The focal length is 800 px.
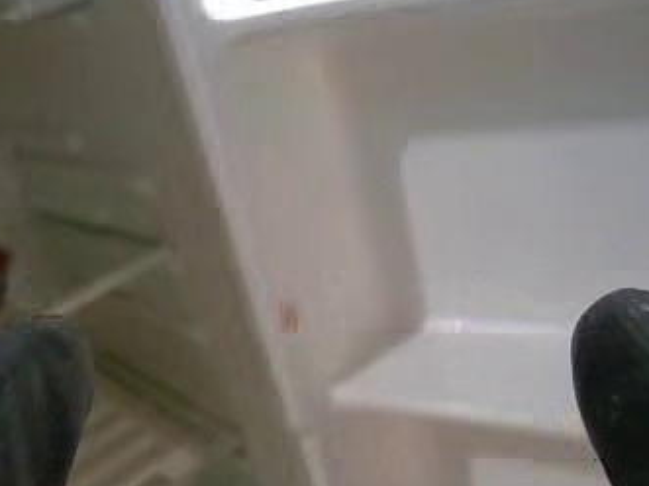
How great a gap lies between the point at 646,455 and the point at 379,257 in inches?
14.10

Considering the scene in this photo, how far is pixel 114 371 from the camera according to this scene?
2.373 feet

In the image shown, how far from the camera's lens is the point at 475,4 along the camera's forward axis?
0.315 m

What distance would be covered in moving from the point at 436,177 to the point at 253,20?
0.430 ft

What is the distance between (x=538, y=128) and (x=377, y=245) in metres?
0.106

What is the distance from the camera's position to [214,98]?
35.3cm

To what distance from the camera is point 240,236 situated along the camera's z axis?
1.239 feet

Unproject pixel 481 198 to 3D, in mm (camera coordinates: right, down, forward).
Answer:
(80, -22, 417)

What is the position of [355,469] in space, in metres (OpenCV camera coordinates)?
(0.018, 0.133, 0.461)

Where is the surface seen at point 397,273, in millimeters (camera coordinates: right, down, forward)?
(40, 18, 449)

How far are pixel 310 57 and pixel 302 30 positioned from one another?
0.032 metres

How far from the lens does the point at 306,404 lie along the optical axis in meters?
0.426

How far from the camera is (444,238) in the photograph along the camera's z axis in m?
0.439

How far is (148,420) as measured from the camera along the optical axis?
0.647 m

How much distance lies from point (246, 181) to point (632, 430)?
298mm

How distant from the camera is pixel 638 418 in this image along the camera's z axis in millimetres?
85

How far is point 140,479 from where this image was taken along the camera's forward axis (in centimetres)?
60.9
